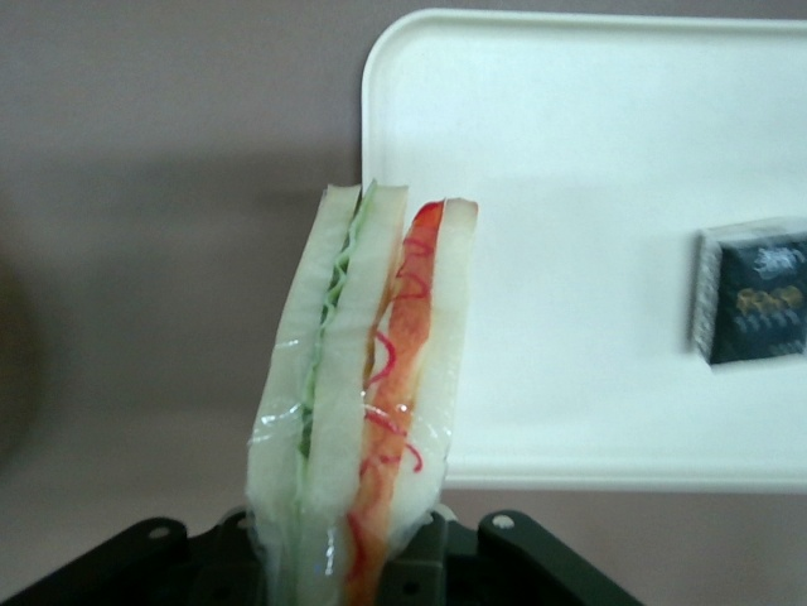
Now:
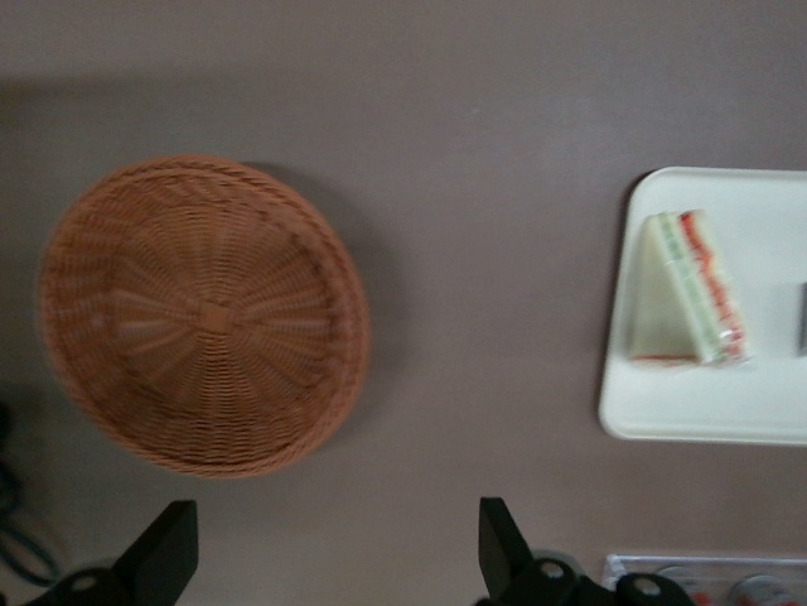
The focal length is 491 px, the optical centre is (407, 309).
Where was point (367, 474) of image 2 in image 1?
[31, 532]
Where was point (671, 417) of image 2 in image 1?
[481, 448]
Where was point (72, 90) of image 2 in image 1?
out of view
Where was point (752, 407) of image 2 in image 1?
[608, 431]
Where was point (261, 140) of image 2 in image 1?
out of view
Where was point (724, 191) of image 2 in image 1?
[546, 60]
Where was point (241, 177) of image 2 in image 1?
out of view
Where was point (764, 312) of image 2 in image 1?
[625, 283]
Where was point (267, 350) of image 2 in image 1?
out of view
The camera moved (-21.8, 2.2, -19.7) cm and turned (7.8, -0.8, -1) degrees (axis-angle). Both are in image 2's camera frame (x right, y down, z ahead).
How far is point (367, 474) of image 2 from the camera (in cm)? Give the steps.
Same point in image 1: (31, 532)
Lens distortion: small
Without the rotation = (31, 532) rotated by (-7.8, 0.8, 1) degrees = (10, 608)
Disparity in x = 10 - 367 = -357 px
Pixels from centre = 10 - 407 = -397 px
Depth = (focal length · move right - pixels from centre · move ahead) / disparity = (491 · (-21.8) - (-397) · (-19.7)) / (-357) = (-10703.8 - 7820.9) / (-357) = -18524.7 / (-357) = 51.9 cm
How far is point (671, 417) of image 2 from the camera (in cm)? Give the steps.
Same point in image 1: (481, 448)
Lens distortion: small
Without the rotation = (481, 448) rotated by (-7.8, 0.8, 1) degrees = (489, 525)
Disparity in x = 489 - 671 = -182 px
Pixels from centre = 489 - 407 = 82 px
Depth = (focal length · move right - pixels from centre · move ahead) / disparity = (491 · (-21.8) - 82 · (-19.7)) / (-182) = (-10703.8 - (-1615.4)) / (-182) = -9088.4 / (-182) = 49.9 cm
